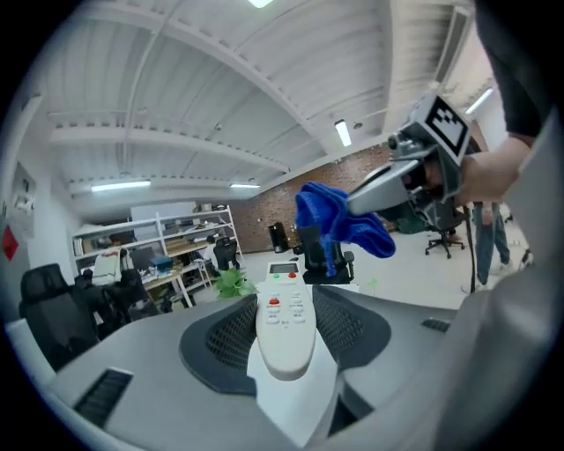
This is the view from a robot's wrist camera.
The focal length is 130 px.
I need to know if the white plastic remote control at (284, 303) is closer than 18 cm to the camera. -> yes
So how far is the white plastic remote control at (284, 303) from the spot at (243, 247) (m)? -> Roughly 6.164 m.
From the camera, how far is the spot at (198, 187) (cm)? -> Somewhere near 356.2 cm.
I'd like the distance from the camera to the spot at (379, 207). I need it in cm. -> Close to 12.6 cm.
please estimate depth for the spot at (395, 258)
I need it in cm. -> Close to 193.7 cm.
